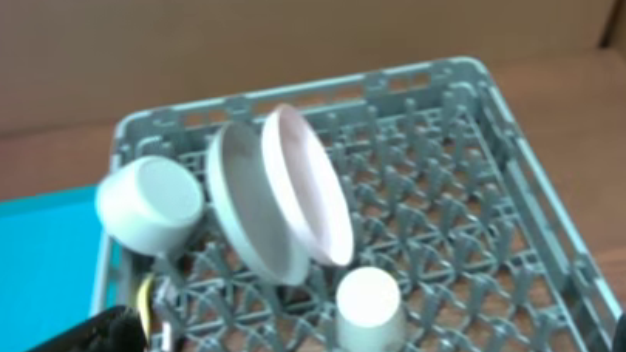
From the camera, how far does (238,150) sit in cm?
54.3

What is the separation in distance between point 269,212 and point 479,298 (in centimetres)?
25.0

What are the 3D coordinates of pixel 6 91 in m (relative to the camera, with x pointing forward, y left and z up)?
(0.773, 0.436, 0.123)

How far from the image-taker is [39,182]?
2.510 ft

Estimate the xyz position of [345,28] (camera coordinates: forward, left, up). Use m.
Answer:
(0.726, -0.049, 0.217)

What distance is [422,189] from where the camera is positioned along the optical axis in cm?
66.1

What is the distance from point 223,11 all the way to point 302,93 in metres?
0.158

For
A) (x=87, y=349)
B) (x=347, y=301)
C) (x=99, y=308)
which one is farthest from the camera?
(x=99, y=308)

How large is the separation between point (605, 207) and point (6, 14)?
80.7 cm

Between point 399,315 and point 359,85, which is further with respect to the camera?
point 359,85

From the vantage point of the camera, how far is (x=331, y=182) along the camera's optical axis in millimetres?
621

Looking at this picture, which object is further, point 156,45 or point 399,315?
point 156,45

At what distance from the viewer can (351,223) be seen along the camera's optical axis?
24.27 inches

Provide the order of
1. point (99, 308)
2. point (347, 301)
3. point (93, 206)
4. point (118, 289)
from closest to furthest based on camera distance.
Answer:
point (347, 301) → point (99, 308) → point (118, 289) → point (93, 206)

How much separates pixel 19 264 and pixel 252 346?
1.090 feet

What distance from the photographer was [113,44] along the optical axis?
2.374ft

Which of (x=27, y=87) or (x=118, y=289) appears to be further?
(x=27, y=87)

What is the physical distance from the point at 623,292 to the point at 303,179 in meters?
0.387

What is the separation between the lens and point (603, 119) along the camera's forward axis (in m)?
0.697

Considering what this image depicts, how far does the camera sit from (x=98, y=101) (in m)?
0.801

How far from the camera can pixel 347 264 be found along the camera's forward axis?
1.761 feet

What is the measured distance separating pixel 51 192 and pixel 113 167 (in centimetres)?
18.8

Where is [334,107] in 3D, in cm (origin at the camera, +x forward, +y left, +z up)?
(69.6, -3.2, 9.6)
